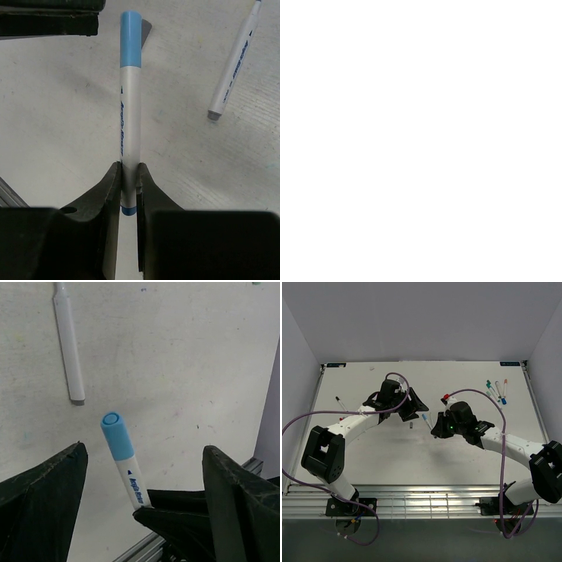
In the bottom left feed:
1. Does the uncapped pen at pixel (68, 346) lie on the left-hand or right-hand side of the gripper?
Left
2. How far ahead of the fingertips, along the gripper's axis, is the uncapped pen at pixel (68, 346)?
Roughly 117 mm
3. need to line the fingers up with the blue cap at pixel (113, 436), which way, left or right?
Left
